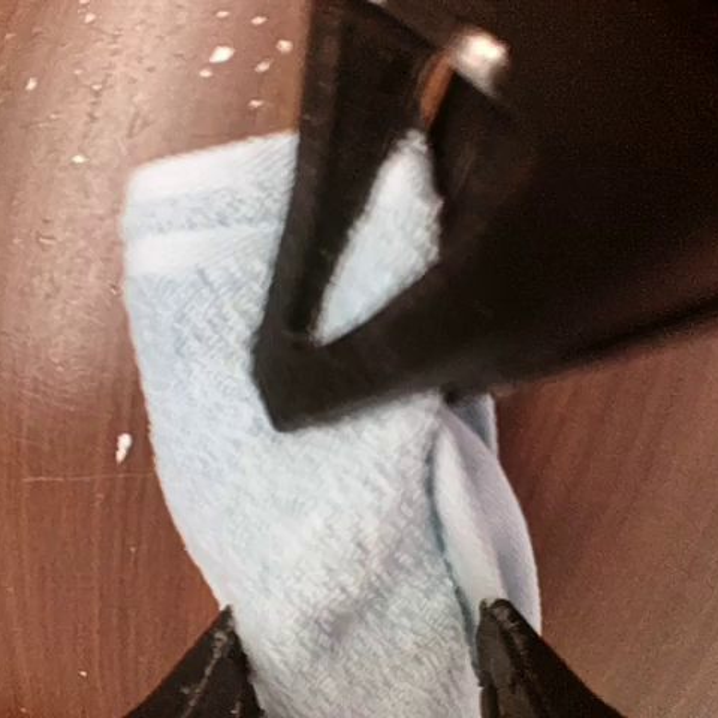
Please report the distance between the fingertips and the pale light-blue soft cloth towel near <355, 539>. approx. 0.031 m
